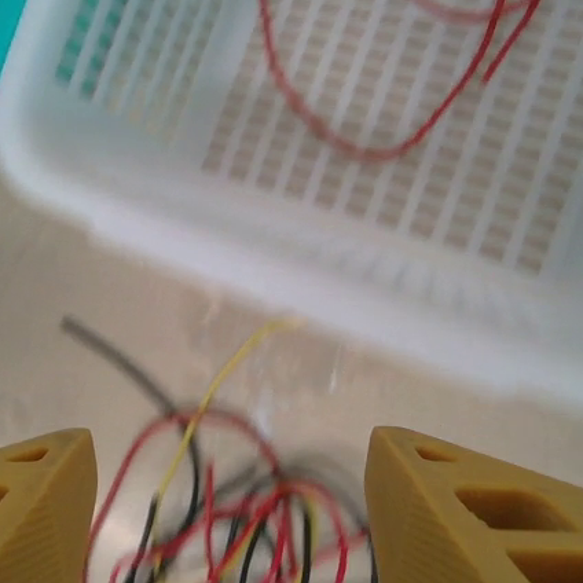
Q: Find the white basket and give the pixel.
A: (205, 226)
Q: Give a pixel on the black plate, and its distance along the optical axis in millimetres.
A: The camera can't see the black plate from here.
